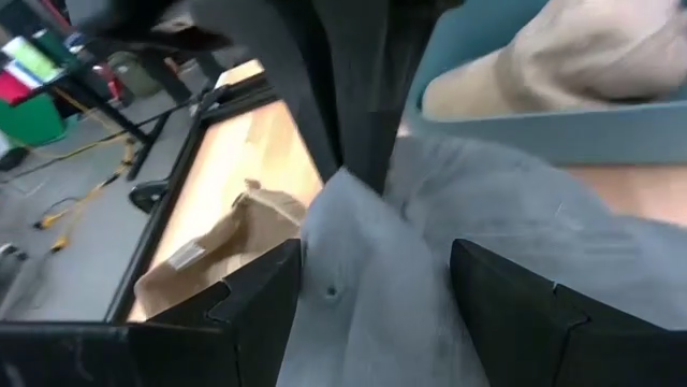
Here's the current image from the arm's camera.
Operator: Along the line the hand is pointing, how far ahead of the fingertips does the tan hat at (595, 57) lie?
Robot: Around 16.9 cm
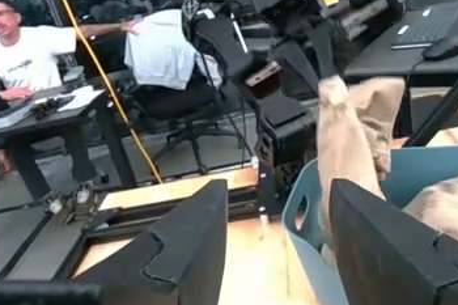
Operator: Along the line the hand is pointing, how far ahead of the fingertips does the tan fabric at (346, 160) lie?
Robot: Around 25.6 cm
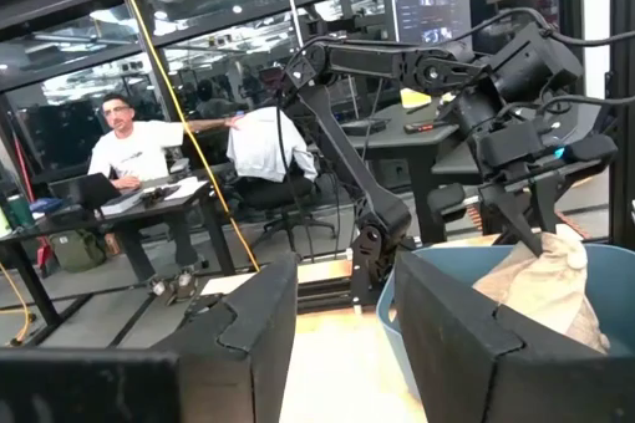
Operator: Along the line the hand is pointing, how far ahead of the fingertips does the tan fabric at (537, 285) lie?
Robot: Around 24.8 cm
